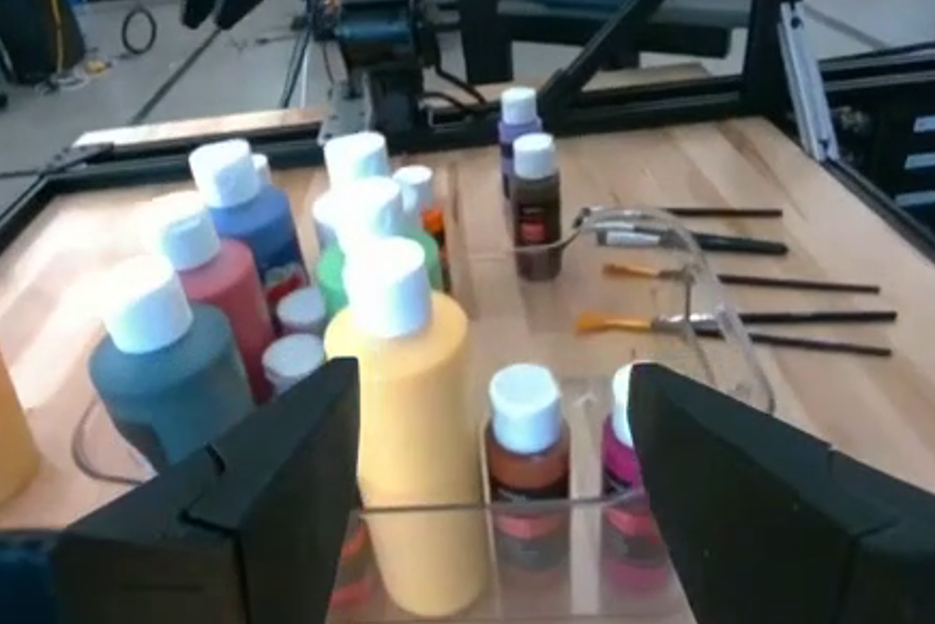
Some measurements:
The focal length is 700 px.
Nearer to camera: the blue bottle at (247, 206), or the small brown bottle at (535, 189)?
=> blue bottle
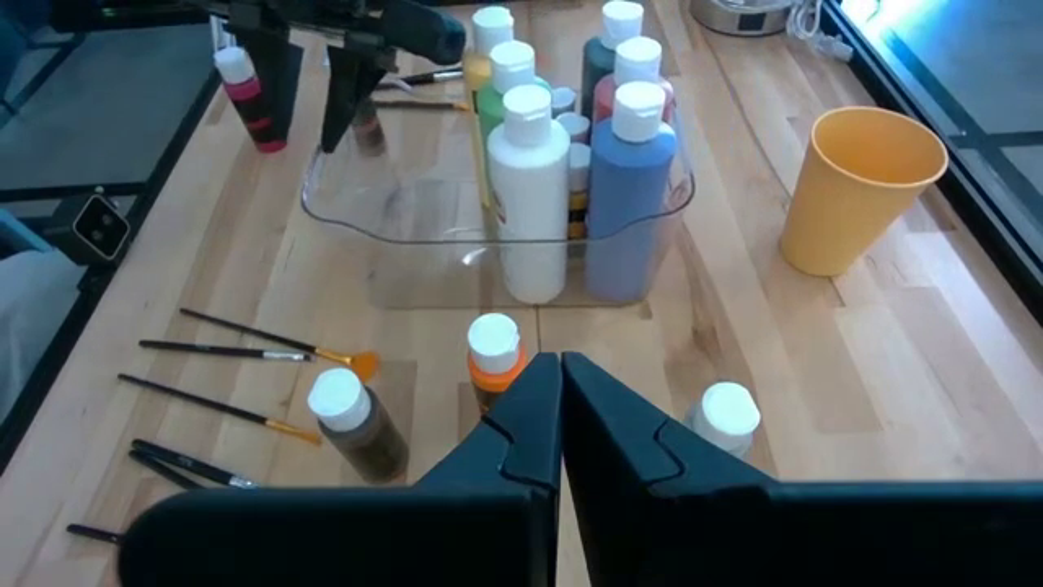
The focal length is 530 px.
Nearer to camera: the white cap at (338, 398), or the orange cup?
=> white cap
